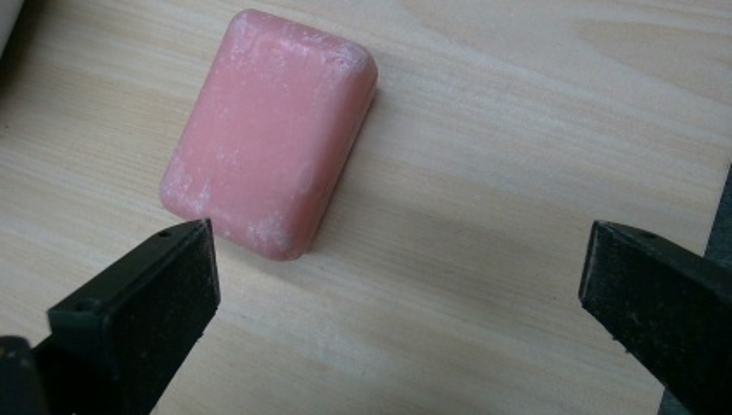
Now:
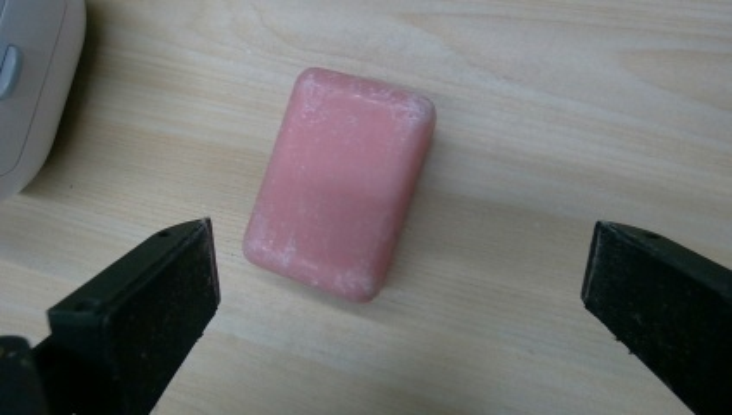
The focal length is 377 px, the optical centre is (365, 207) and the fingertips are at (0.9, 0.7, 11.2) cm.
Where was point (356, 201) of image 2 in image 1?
[276, 148]
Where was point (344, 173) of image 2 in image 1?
[267, 119]
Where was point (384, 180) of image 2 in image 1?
[307, 128]
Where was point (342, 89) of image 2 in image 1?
[274, 31]
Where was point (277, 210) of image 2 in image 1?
[195, 154]
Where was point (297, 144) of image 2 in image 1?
[223, 86]
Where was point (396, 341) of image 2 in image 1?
[320, 310]
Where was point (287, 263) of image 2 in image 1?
[200, 210]
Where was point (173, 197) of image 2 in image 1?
[109, 145]
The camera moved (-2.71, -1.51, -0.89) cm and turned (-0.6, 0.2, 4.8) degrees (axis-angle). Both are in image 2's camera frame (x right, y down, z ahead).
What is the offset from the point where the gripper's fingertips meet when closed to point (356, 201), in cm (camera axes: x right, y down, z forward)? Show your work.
In image 1: (276, 148)
Lens distortion: small
Without the rotation = (276, 148) rotated by (0.6, -0.2, -4.8) degrees = (270, 152)
Disparity in x = 270 - 356 = -86 px
Pixels from centre = 270 - 365 = -95 px
Depth = (focal length * move right - pixels from centre * move ahead) / disparity = (377 * (-2.71) - (-95) * (-0.89)) / (-86) = (-1021.67 - 84.55) / (-86) = -1106.22 / (-86) = 12.9 cm
Right of the camera = (x - centre x) * depth / focal length = (356 - 365) * 12.9 / 377 = -0.3 cm
Down from the camera = (y - centre y) * depth / focal length = (201 - 207) * 12.9 / 377 = -0.2 cm
Offset = (right, down, depth) - fingertips = (-0.3, -0.2, 12.9) - (0.9, 0.7, 11.2) = (-1.2, -0.9, 1.7) cm
Between the fingers? no
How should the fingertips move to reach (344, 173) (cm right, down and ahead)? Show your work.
In image 1: (267, 119)
Lens distortion: small
Without the rotation = (267, 119) rotated by (0.6, -0.2, -4.8) degrees = (258, 123)
Disparity in x = 258 - 344 = -86 px
Pixels from centre = 258 - 365 = -107 px
Depth = (focal length * move right - pixels from centre * move ahead) / disparity = (377 * (-2.71) - (-107) * (-0.89)) / (-86) = (-1021.67 - 95.23) / (-86) = -1116.9 / (-86) = 13.0 cm
Right of the camera = (x - centre x) * depth / focal length = (344 - 365) * 13.0 / 377 = -0.7 cm
Down from the camera = (y - centre y) * depth / focal length = (173 - 207) * 13.0 / 377 = -1.2 cm
Offset = (right, down, depth) - fingertips = (-0.7, -1.2, 13.0) - (0.9, 0.7, 11.2) = (-1.6, -1.9, 1.8) cm
Between the fingers? no
